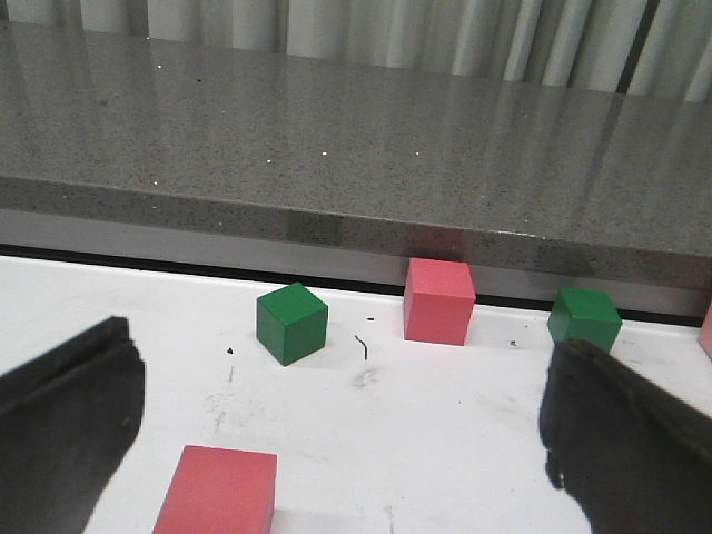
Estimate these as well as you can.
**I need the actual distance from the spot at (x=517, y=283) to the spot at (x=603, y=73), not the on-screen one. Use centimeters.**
approximately 69.6cm

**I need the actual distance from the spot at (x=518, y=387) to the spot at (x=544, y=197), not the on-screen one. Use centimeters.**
approximately 23.6cm

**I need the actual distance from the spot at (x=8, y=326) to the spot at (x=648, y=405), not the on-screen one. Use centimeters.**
approximately 56.0cm

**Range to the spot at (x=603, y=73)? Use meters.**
approximately 1.082m

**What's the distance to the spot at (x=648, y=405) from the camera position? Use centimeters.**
approximately 7.5cm

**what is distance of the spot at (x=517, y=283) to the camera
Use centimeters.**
approximately 58.5cm

